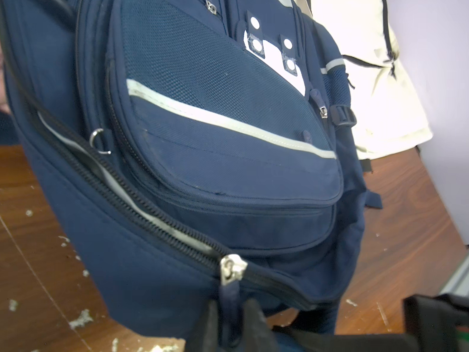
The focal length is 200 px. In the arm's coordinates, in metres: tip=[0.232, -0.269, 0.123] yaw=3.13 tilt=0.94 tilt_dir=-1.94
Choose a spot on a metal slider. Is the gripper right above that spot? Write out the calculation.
Metal slider: pixel (232, 268)
Going straight down, the gripper lands at: (226, 291)
Offset right in the picture ≈ -0.003 m
Offset up in the picture ≈ 0.010 m
Picture right, in the arm's axes = (cos(yaw), sin(yaw)) = (cos(3.13), sin(3.13)) = (-1.000, 0.012)
Picture up, in the arm's axes = (-sin(yaw), cos(yaw)) = (-0.012, -1.000)
Move = offset right × picture right + offset up × picture up = -0.003 × (-1.000, 0.012) + 0.010 × (-0.012, -1.000) = (0.003, -0.010) m
Target = tip + move = (0.232, -0.269) + (0.003, -0.010) = (0.235, -0.279) m
Distance to move = √(0.003² + (-0.010)²) = 0.010 m
Lined up (within 0.02 m)? 0.010 < 0.02, so yes
